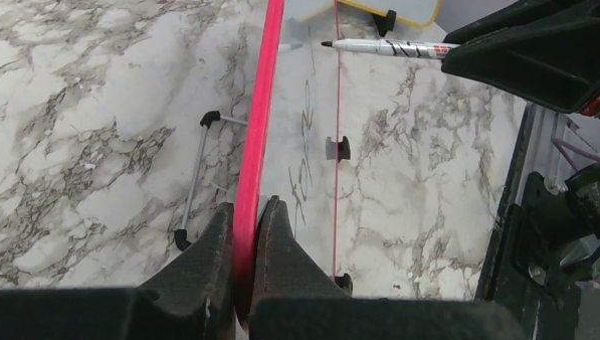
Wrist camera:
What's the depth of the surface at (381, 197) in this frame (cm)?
About 52.1 cm
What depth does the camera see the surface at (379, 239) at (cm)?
About 49.0 cm
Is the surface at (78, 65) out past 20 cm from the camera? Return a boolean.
True
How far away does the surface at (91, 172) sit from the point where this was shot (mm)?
About 363 mm
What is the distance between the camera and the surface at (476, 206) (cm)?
About 60.0 cm
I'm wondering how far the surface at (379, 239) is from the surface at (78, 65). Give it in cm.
About 36.0 cm
